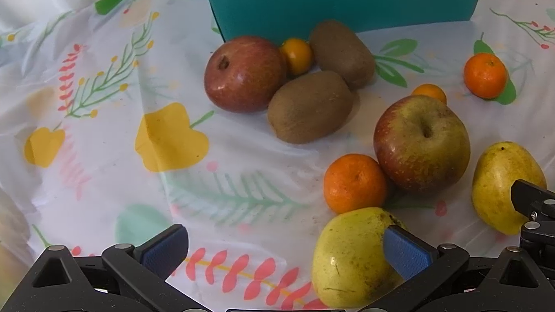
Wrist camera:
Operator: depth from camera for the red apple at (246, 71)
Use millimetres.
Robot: ~222 millimetres.
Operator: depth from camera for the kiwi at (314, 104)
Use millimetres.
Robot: ~220 millimetres.
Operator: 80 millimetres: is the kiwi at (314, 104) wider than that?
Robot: No.
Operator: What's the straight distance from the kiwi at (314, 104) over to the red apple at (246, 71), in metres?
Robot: ~0.057 metres.
